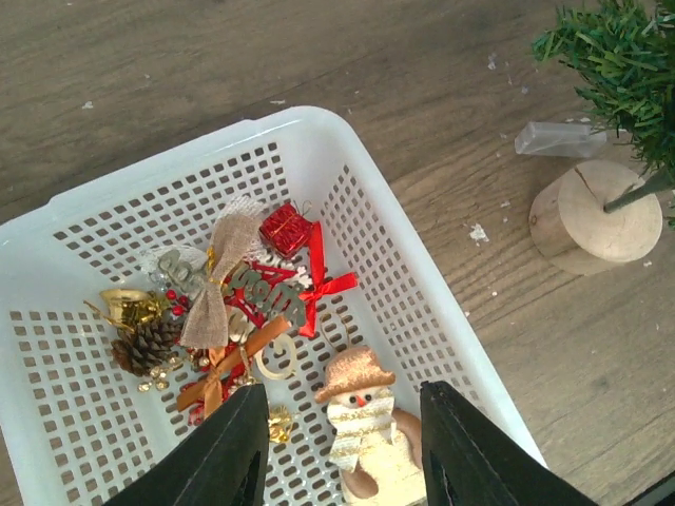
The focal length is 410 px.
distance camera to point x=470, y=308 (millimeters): 374
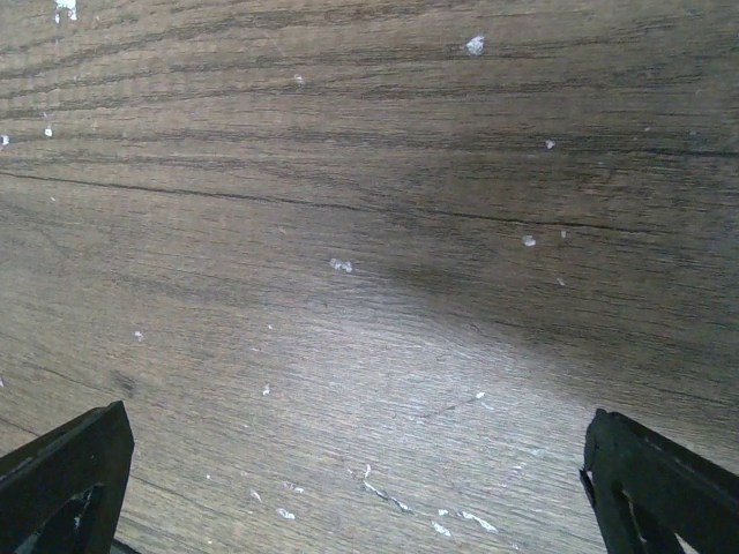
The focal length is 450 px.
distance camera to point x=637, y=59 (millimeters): 112
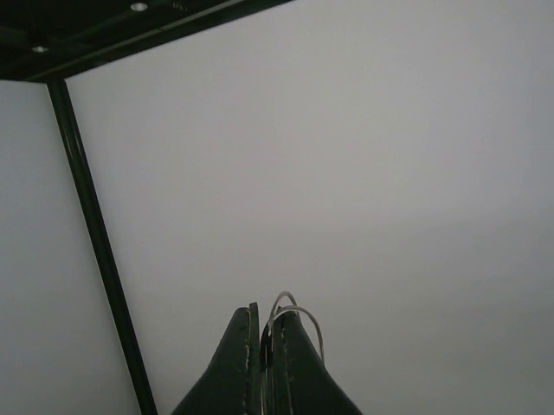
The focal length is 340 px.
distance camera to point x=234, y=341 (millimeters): 71
